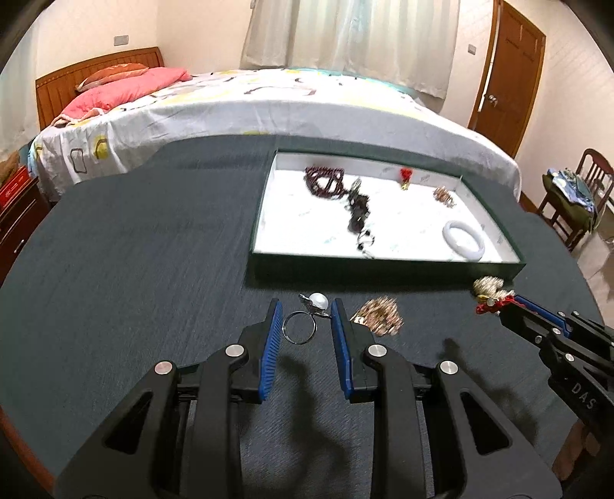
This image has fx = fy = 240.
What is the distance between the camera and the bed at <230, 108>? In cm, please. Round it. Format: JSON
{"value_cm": 48}
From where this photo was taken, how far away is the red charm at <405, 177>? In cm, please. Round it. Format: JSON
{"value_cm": 34}
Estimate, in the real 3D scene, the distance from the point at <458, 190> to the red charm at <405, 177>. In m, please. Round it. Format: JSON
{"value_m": 0.11}
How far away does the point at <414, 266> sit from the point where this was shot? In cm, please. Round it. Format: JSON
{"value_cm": 19}
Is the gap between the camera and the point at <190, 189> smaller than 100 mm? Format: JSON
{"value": false}
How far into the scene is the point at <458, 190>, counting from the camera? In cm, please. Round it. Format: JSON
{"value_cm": 35}
